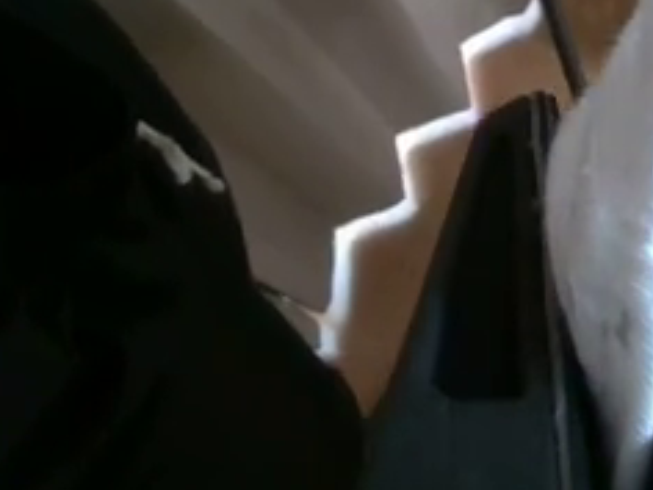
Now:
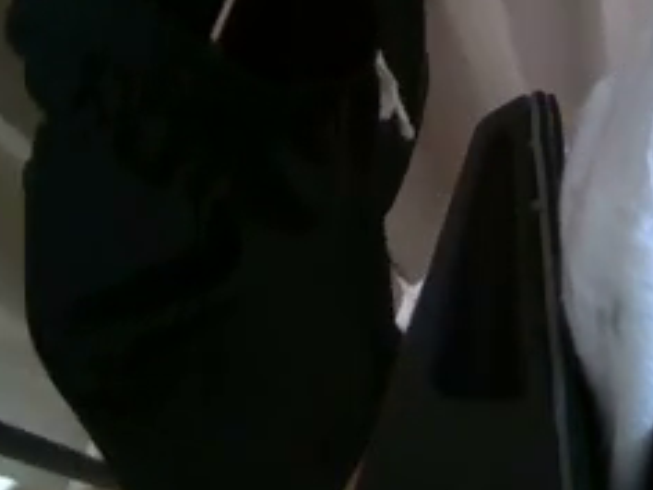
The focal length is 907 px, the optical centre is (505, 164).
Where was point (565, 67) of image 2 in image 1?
[389, 58]
